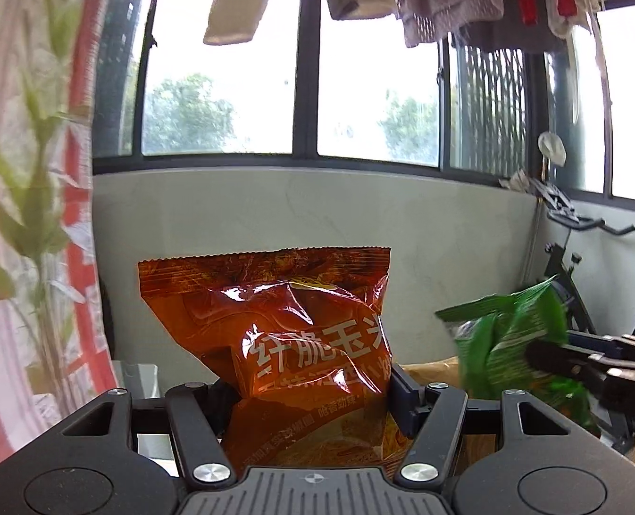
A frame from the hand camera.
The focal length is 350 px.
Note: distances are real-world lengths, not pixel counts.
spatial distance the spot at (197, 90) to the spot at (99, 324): 112 cm
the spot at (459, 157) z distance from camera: 177 cm
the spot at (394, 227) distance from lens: 155 cm
